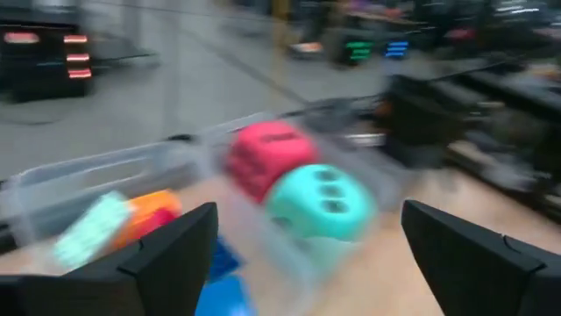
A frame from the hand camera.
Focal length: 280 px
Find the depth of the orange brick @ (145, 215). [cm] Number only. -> 26.5
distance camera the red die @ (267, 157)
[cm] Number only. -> 30.4
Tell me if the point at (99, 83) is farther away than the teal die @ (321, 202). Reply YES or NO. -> YES
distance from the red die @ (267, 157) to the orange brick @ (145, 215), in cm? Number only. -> 13.1
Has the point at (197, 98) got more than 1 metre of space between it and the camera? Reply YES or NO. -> YES
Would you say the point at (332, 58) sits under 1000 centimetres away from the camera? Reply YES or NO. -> YES
